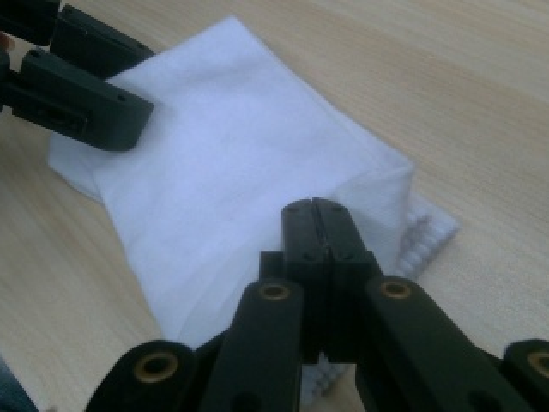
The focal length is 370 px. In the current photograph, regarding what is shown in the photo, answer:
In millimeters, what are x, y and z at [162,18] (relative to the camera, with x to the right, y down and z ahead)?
(-55, -92, 181)

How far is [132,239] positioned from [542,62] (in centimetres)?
15.7

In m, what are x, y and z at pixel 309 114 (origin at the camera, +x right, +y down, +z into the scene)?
(0.012, -0.031, 0.126)

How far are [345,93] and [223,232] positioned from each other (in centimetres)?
7.5

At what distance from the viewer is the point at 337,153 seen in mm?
116

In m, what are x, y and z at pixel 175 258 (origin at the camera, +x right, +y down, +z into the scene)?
(-0.031, 0.016, 0.118)

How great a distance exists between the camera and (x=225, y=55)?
139mm

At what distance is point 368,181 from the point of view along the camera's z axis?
106 millimetres

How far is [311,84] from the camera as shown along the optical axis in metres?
0.150

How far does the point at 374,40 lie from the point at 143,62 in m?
0.093

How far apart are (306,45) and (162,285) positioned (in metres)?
0.112

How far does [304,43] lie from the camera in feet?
0.517

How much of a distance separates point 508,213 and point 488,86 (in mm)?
48

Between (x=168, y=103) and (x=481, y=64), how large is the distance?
0.383 ft

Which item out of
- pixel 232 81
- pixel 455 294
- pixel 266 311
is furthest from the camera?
pixel 232 81

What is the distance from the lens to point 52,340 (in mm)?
140

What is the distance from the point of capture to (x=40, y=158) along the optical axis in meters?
0.169

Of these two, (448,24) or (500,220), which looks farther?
(448,24)

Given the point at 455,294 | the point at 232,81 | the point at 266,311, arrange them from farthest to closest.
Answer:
the point at 232,81, the point at 455,294, the point at 266,311

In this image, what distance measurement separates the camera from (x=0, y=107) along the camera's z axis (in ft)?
0.388

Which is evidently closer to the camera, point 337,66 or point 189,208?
point 189,208

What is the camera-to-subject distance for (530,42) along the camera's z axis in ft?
0.445

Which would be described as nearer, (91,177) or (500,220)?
(500,220)
